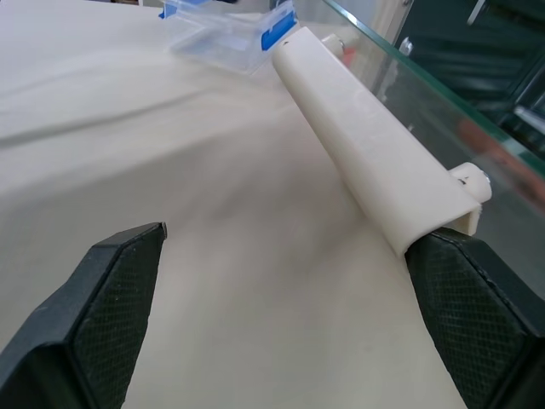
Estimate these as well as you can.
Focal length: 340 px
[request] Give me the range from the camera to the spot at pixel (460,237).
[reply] 7.8 cm
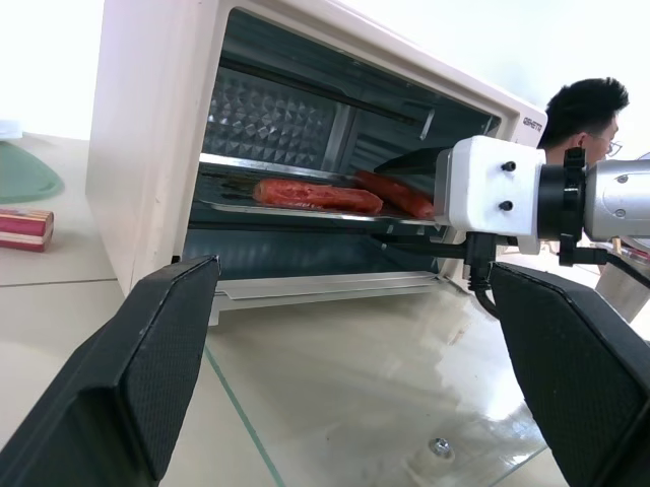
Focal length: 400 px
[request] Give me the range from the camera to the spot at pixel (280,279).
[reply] 25.9 cm
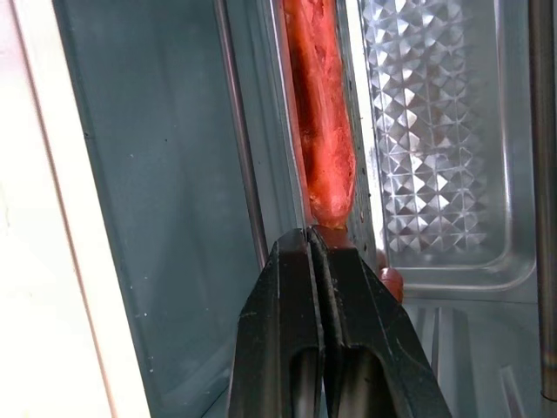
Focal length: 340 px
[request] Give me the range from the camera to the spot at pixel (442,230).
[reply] 30.1 cm
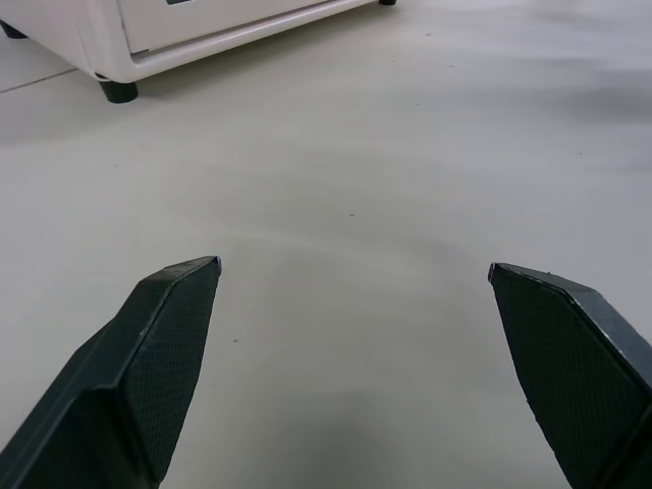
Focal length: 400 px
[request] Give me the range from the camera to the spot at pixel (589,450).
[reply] 6.4 cm
